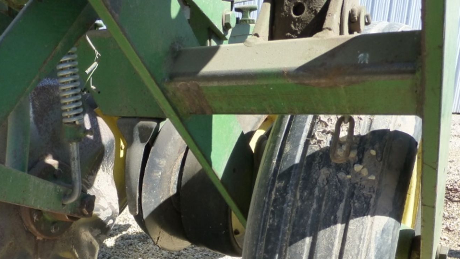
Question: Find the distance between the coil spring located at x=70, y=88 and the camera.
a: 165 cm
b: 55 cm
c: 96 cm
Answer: a

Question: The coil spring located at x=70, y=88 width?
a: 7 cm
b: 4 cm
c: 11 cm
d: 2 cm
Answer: b

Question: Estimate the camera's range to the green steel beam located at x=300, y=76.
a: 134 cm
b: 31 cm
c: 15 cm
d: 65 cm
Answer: a

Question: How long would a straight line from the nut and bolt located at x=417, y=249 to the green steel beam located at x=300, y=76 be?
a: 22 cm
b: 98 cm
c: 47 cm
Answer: c

